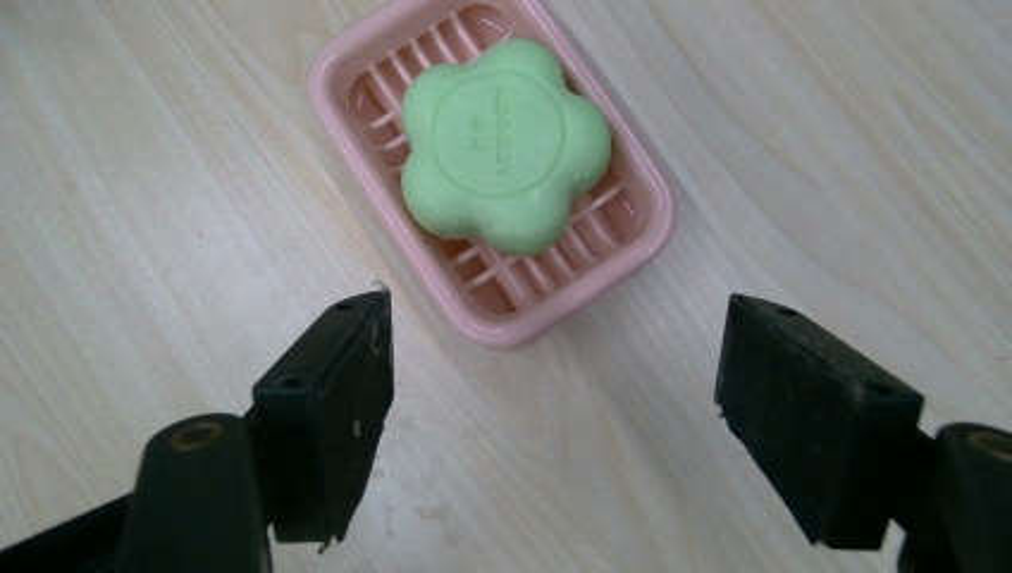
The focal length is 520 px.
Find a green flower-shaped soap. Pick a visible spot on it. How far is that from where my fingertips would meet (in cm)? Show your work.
Where the fingertips would meet: pixel (545, 326), depth ≈ 11.2 cm
Green flower-shaped soap: pixel (504, 144), depth ≈ 15.0 cm
Ahead = object depth - fingertip depth = 15.0 - 11.2 = 3.8 cm
Right of the fingertips ≈ -0.9 cm
Down from the fingertips ≈ -5.0 cm
Total distance = √(ahead² + right² + down²) = √(3.8² + (-0.9)² + (-5.0)²) = 6.3 cm
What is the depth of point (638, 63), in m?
0.203
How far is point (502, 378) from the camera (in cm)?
19.4
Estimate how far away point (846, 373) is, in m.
0.069
